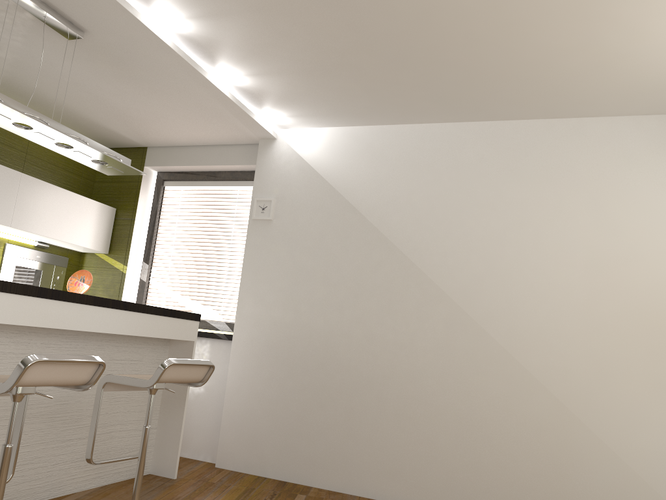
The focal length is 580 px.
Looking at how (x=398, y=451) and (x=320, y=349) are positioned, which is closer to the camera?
(x=398, y=451)

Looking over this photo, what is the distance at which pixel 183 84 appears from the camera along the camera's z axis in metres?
3.98

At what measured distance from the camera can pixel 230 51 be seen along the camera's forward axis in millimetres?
3633

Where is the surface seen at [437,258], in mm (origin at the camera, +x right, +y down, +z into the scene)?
(755, 63, 4170)

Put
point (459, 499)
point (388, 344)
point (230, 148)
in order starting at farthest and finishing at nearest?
point (230, 148), point (388, 344), point (459, 499)

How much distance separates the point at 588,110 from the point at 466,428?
7.53 ft

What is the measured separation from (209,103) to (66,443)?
2461mm

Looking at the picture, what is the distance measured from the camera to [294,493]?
393 centimetres

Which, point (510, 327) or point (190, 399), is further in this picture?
point (190, 399)

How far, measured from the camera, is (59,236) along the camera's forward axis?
4799mm

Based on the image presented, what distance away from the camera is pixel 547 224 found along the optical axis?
395cm

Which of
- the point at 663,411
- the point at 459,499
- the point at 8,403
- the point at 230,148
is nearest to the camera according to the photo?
the point at 8,403

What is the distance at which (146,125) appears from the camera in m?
4.85

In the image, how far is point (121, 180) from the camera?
548cm

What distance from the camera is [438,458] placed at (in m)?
3.90

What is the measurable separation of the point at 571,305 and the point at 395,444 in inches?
59.7

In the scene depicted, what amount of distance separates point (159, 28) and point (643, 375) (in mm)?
3638

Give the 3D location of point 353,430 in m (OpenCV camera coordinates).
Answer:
(0.15, 1.29, 4.14)

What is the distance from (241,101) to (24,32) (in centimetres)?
148

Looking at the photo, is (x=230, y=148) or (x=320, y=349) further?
(x=230, y=148)

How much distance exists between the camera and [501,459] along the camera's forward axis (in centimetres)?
376

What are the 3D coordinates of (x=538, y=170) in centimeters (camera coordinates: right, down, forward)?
(144, -56, 405)

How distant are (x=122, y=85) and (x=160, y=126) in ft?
2.48
